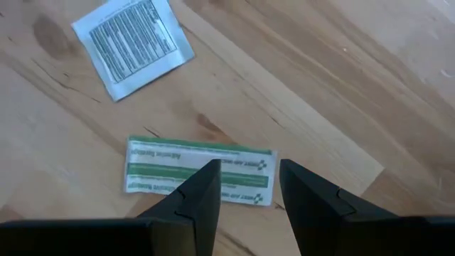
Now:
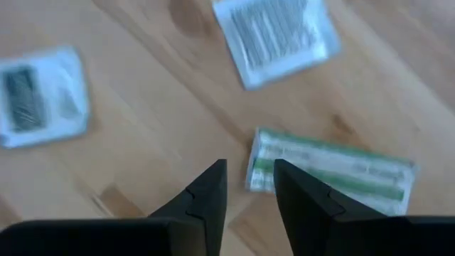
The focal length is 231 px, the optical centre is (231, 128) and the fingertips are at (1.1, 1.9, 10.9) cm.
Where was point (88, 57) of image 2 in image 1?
out of view
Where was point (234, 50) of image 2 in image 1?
[98, 67]
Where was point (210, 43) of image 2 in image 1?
[76, 62]
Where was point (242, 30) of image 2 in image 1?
[101, 46]
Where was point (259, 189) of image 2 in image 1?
[138, 191]
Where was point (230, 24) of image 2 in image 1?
[90, 42]
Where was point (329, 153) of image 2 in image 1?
[198, 152]
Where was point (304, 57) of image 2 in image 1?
[162, 65]
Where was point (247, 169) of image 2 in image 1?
[124, 174]
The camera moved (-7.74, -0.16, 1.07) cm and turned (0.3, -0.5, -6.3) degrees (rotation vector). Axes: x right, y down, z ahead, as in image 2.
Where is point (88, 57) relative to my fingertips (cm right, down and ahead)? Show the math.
In image 1: out of view, so can't triangulate
Estimated depth ≈ 13.5 cm
Right of the camera ≈ -8.5 cm
Down from the camera ≈ -4.2 cm
Offset = (right, down, depth) - fingertips = (-8.5, -4.2, 13.5) - (1.1, 1.9, 10.9) = (-9.6, -6.1, 2.6) cm
If I closed now, would that point be between the fingertips? no
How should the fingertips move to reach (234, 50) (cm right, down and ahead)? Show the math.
In image 1: (98, 67)
Lens distortion: small
Without the rotation = (98, 67) rotated by (-0.3, 0.5, 6.3) degrees = (108, 55)
Shift in x = 108 - 234 = -126 px
Pixels from centre = 108 - 231 = -123 px
Depth = (focal length · move right - pixels from centre · move ahead) / shift = (231 · (-7.74) - (-123) · 1.07) / (-126) = (-1787.94 - (-131.61)) / (-126) = -1656.33 / (-126) = 13.1 cm
Right of the camera = (x - centre x) · depth / focal length = (234 - 231) · 13.1 / 231 = 0.2 cm
Down from the camera = (y - centre y) · depth / focal length = (50 - 128) · 13.1 / 231 = -4.4 cm
Offset = (right, down, depth) - fingertips = (0.2, -4.4, 13.1) - (1.1, 1.9, 10.9) = (-0.9, -6.3, 2.2) cm
If I closed now, would that point be between the fingertips? no
